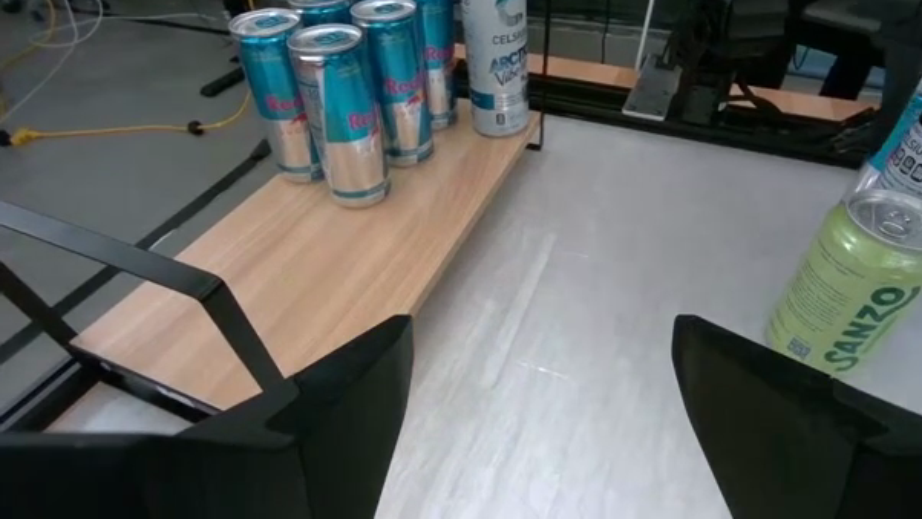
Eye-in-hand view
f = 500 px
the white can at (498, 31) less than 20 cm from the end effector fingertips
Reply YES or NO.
NO
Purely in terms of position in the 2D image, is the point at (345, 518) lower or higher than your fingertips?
lower
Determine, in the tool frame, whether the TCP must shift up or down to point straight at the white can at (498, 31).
up
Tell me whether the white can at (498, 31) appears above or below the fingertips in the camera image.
above
